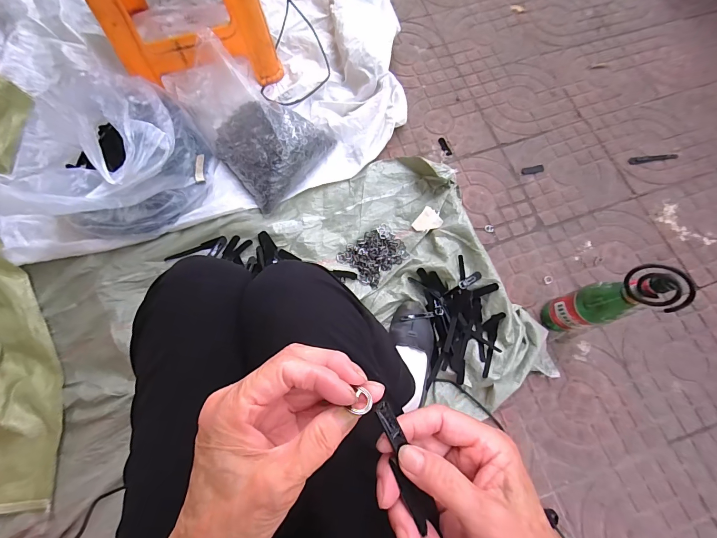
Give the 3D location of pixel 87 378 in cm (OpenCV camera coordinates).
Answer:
(-55.2, 22.3, 68.0)

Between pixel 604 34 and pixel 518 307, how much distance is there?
33.61 inches

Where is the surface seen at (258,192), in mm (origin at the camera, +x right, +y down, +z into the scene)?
(-228, -174, 765)

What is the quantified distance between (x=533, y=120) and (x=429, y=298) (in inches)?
22.03

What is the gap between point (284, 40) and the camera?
906 millimetres

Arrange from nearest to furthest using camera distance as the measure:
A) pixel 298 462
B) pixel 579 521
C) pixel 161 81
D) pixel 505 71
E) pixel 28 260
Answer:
pixel 298 462, pixel 579 521, pixel 28 260, pixel 161 81, pixel 505 71

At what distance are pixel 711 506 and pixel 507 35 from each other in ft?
3.814

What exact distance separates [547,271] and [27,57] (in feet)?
4.653

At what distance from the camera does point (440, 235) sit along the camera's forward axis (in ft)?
2.465

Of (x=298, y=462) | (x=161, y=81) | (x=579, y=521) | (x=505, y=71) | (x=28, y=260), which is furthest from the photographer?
(x=505, y=71)

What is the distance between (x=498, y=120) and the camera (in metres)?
0.873

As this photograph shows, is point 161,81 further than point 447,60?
No

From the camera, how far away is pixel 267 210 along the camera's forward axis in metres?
0.788

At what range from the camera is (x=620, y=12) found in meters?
0.955

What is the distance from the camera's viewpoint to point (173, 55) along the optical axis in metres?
0.764

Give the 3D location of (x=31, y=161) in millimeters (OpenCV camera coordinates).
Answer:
(-570, -188, 583)

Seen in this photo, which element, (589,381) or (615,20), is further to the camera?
(615,20)

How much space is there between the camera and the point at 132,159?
0.612 metres

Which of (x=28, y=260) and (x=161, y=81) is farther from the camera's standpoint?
(x=161, y=81)

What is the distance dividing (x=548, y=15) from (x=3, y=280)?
152.4 cm

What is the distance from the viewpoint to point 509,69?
91.1cm

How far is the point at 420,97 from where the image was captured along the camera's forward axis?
2.936 feet

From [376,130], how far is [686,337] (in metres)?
0.812
